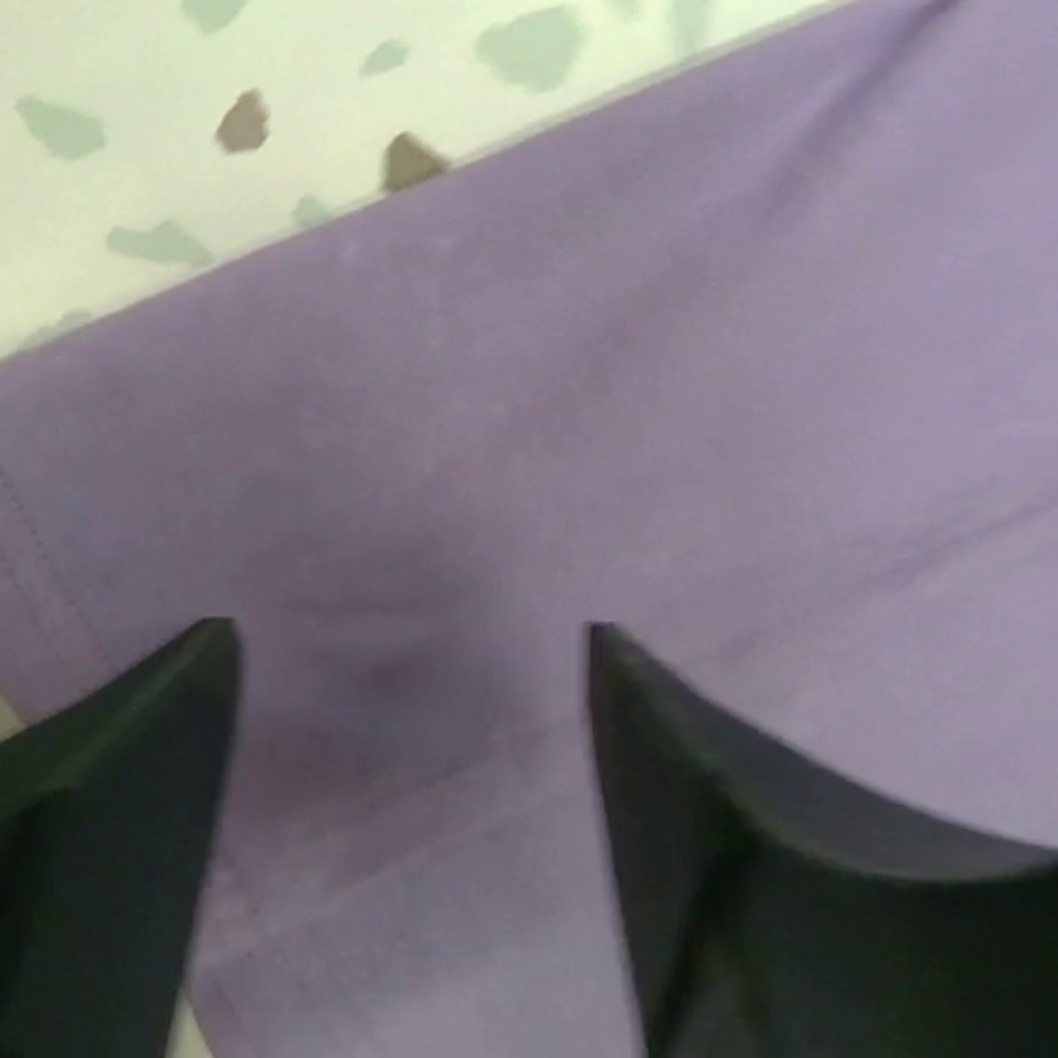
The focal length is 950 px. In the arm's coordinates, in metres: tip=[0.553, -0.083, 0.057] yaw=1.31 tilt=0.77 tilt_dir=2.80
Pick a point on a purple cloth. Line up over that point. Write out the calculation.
Purple cloth: pixel (805, 369)
Spot straight below the gripper: (402, 592)
Offset right in the image ≈ 0.081 m
Offset up in the image ≈ 0.043 m
Image right, in the arm's axes = (cos(yaw), sin(yaw)) = (cos(1.31), sin(1.31)) = (0.258, 0.966)
Image up, in the arm's axes = (-sin(yaw), cos(yaw)) = (-0.966, 0.258)
Move = offset right × image right + offset up × image up = 0.081 × (0.258, 0.966) + 0.043 × (-0.966, 0.258) = (-0.021, 0.089) m
Target = tip + move = (0.553, -0.083) + (-0.021, 0.089) = (0.532, 0.006) m
Distance to move = √((-0.021)² + 0.089²) = 0.091 m
Lined up already (within 0.02 m)? 0.091 ≥ 0.02, so no
